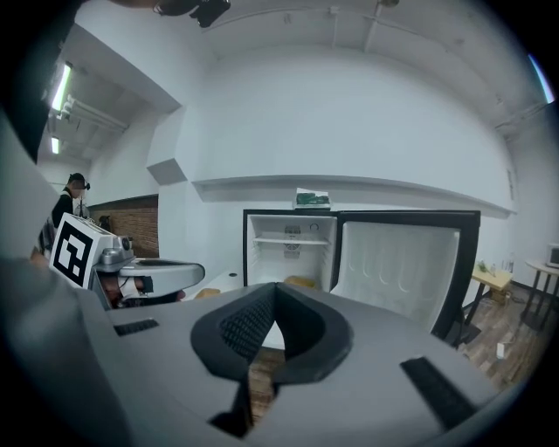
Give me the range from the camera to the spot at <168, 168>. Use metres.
0.790 m.
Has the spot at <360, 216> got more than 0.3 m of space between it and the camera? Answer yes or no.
Yes.
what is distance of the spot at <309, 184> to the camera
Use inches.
35.6 in.
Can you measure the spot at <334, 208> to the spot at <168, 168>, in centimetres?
127.3 cm.
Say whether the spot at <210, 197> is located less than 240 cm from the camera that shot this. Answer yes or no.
Yes.
